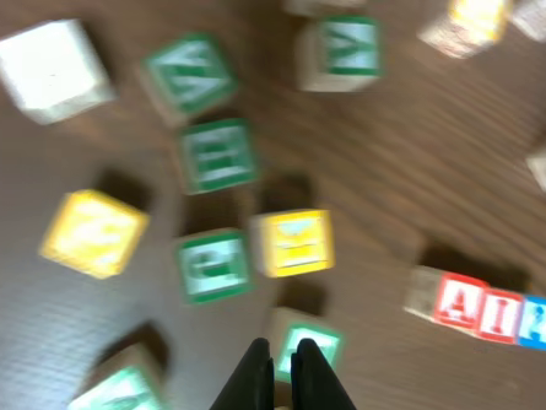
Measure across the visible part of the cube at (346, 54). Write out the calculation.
True size ≈ 4.5 cm
Edges: (298, 54), (380, 54)
Apparent size = 380 - 298 = 82 px
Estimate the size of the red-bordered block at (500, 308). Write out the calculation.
True size ≈ 3.0 cm
Edges: (495, 340), (504, 291)
Apparent size = √((504 - 495)² + (340 - 291)²) = 50 px
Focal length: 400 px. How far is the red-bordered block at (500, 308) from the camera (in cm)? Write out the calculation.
Distance from the camera = focal length · true size / apparent size = 400 · 3.0 / 50 = 24.0 cm
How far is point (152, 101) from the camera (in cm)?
20.4
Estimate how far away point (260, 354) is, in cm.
8.5
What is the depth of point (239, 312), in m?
0.221
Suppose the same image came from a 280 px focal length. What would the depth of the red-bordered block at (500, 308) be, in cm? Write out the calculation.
Distance from the camera = focal length · true size / apparent size = 280 · 3.0 / 50 = 16.8 cm
